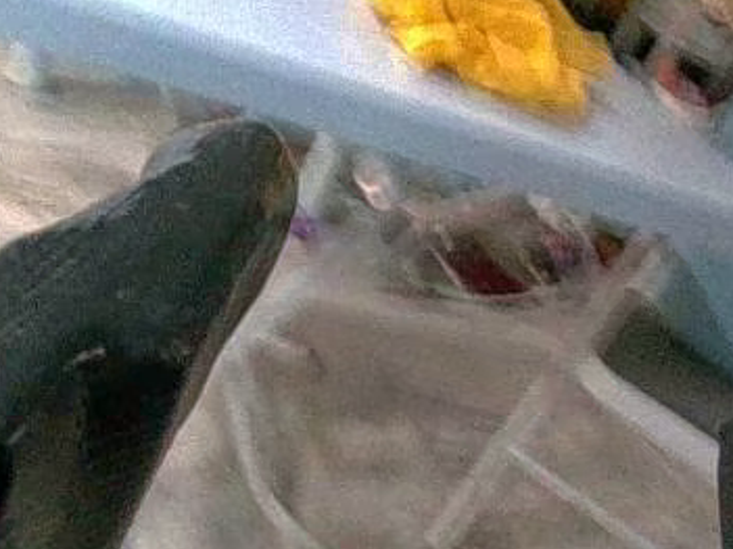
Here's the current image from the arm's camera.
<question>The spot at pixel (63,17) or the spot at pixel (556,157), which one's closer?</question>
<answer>The spot at pixel (63,17).</answer>
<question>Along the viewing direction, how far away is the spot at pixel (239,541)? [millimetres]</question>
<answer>About 1022mm.</answer>
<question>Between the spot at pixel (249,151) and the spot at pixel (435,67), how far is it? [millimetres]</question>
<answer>About 525mm.</answer>
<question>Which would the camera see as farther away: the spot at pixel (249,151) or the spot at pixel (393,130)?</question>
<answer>The spot at pixel (393,130).</answer>
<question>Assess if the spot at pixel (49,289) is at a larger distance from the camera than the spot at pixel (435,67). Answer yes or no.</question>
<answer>No.</answer>
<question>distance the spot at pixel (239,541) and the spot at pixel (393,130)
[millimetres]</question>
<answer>About 666mm.</answer>
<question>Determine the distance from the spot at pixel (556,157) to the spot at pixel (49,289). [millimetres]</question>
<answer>About 525mm.</answer>
